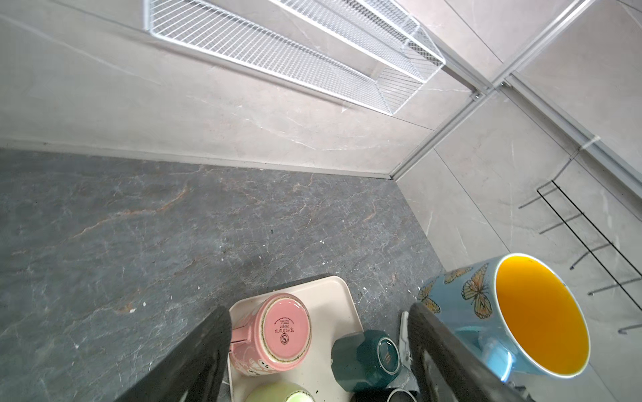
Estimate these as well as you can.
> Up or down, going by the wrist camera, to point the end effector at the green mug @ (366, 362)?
Down.
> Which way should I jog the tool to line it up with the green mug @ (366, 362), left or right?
Right.
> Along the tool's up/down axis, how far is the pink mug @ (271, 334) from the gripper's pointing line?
19.6 cm down.
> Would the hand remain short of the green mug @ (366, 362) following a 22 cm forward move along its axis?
No.
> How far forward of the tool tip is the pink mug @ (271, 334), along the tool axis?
12.1 cm.
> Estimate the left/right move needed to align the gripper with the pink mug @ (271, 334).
6.2 cm left.
